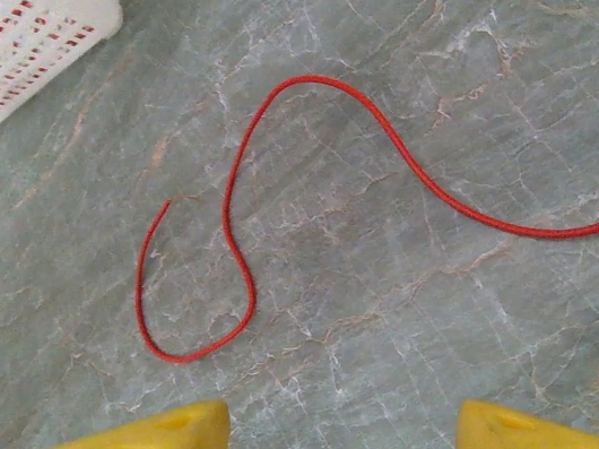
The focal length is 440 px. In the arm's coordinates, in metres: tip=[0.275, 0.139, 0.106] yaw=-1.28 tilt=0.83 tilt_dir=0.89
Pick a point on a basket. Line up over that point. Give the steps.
Basket: pixel (33, 29)
Spot straight below the gripper: (469, 387)
Offset right in the picture ~ -0.277 m
Offset up in the picture ~ 0.233 m
Picture right, in the arm's axes = (cos(yaw), sin(yaw)) = (cos(-1.28), sin(-1.28)) = (0.287, -0.958)
Picture up, in the arm's axes = (-sin(yaw), cos(yaw)) = (0.958, 0.287)
Move = offset right * picture right + offset up * picture up = -0.277 * (0.287, -0.958) + 0.233 * (0.958, 0.287) = (0.144, 0.332) m
Target = tip + move = (0.275, 0.139) + (0.144, 0.332) = (0.419, 0.471) m
Distance to move = sqrt(0.144**2 + 0.332**2) = 0.362 m
Lined up already (within 0.02 m)? 0.362 >= 0.02, so no
